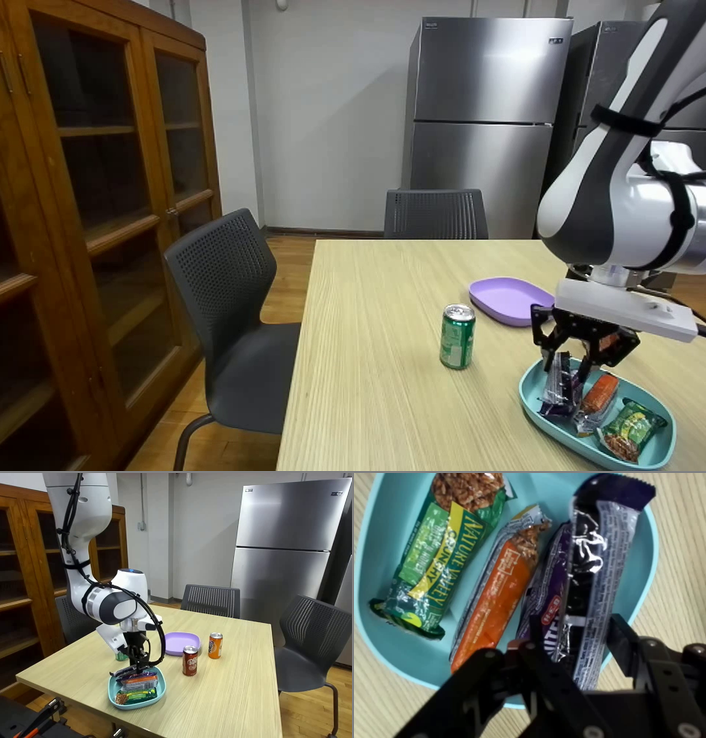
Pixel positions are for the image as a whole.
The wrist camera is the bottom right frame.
depth of the purple bar seen at (551, 580)
In centimetres, please.
17.6 centimeters.

depth of the dark bar seen at (593, 568)
In centimetres, please.
13.5 centimeters.

depth of pixel (460, 712)
In centimetres, please.
8.6 centimeters.

depth of the blue tray seen at (406, 660)
In centimetres, please.
20.1 centimeters.

